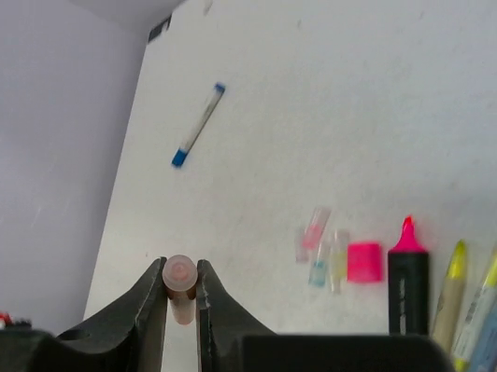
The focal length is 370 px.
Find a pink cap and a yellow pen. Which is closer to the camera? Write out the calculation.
Pink cap: pixel (364, 255), depth ≈ 28.5 cm
Yellow pen: pixel (481, 305), depth ≈ 21.9 cm
Depths: 21.9 < 28.5
Closer: yellow pen
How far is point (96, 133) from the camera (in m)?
0.853
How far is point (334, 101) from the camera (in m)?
0.354
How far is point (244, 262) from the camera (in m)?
0.421
